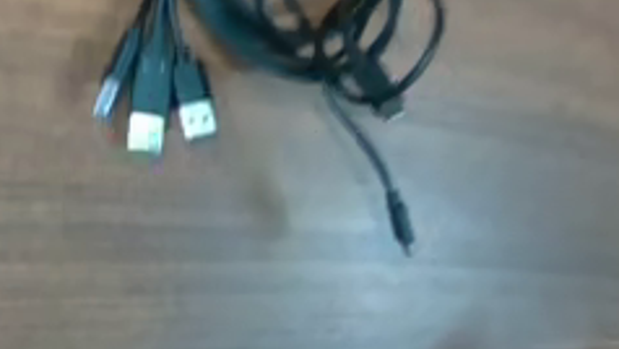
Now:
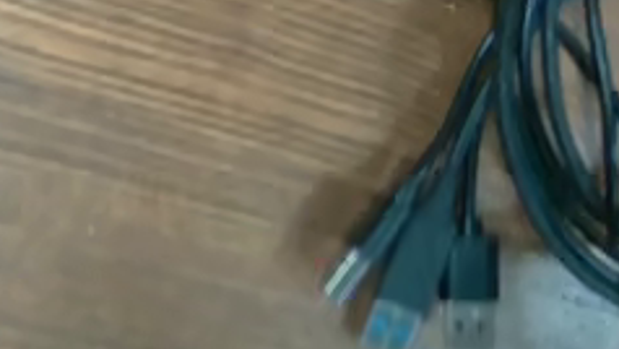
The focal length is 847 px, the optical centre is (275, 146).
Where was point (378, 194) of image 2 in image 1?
[113, 46]
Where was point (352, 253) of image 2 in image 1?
[105, 87]
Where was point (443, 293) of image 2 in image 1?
[174, 104]
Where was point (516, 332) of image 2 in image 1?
[231, 128]
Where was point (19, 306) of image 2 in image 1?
out of view
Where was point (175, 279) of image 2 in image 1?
out of view
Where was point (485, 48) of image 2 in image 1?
out of view
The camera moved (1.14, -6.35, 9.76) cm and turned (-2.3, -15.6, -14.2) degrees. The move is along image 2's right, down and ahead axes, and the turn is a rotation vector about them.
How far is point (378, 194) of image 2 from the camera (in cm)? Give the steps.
Match in image 1: (113, 46)
Lens distortion: small
Without the rotation = (113, 46) rotated by (2.3, 15.6, 14.2) degrees = (377, 5)
Parallax in y = 5 - 194 = -189 px
Pixels from centre = 5 - 146 = -141 px
Depth = (focal length * move down - pixels from centre * move ahead) / parallax = (847 * (-6.35) - (-141) * 9.76) / (-189) = (-5378.45 - (-1376.16)) / (-189) = -4002.29 / (-189) = 21.2 cm
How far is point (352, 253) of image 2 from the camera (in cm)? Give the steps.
Match in image 1: (105, 87)
Lens distortion: small
Without the rotation = (105, 87) rotated by (2.3, 15.6, 14.2) degrees = (359, 43)
Parallax in y = 43 - 253 = -210 px
Pixels from centre = 43 - 146 = -103 px
Depth = (focal length * move down - pixels from centre * move ahead) / parallax = (847 * (-6.35) - (-103) * 9.76) / (-210) = (-5378.45 - (-1005.28)) / (-210) = -4373.17 / (-210) = 20.8 cm
